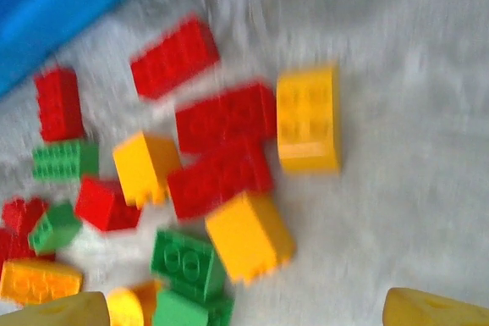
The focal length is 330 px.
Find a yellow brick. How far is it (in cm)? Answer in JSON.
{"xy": [308, 94], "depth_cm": 17.8}
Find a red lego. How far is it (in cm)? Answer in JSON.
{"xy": [186, 50], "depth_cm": 22.1}
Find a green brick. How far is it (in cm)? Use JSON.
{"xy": [58, 227], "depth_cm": 27.3}
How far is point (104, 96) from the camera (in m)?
0.285
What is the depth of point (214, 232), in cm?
18.9
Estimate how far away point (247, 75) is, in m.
0.219
